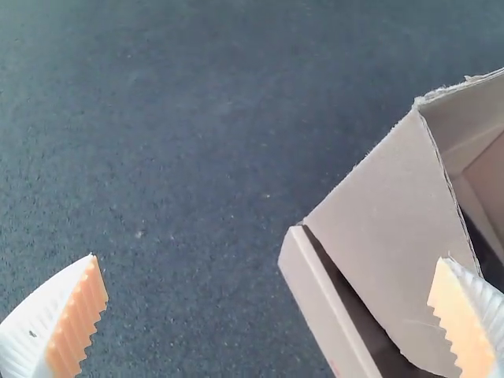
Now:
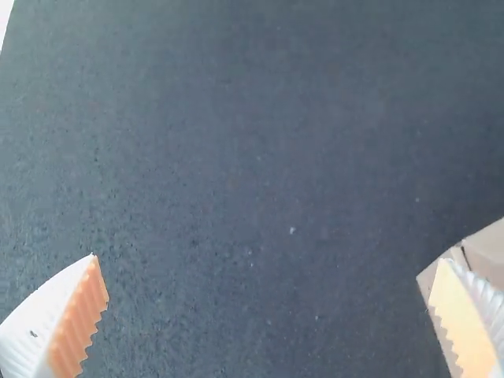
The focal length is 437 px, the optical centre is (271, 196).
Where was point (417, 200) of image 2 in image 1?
[269, 196]
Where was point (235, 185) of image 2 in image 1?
[86, 195]
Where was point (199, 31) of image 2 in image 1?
[61, 46]
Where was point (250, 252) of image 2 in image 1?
[102, 260]
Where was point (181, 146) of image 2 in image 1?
[40, 160]
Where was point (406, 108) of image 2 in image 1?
[257, 101]
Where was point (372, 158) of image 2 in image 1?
[218, 156]
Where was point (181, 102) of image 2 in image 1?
[41, 117]
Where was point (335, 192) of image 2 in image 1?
[181, 194]
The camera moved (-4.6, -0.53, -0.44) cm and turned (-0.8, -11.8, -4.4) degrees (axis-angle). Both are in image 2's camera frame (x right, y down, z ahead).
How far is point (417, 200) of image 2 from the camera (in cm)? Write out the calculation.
Match in image 1: (269, 196)
Lens distortion: too large to triangulate
Estimated depth ~ 30.3 cm
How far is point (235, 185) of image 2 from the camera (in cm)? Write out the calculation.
Match in image 1: (86, 195)
Lens distortion: too large to triangulate
Estimated depth ~ 32.1 cm
